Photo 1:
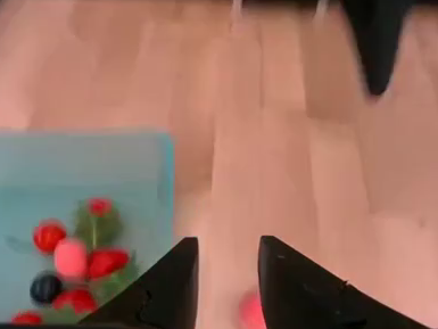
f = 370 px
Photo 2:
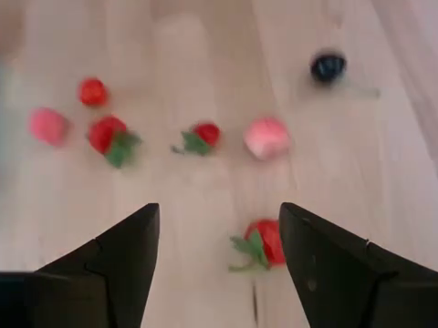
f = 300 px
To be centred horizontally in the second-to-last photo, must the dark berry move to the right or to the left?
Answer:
right
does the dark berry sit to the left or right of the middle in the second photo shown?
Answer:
right
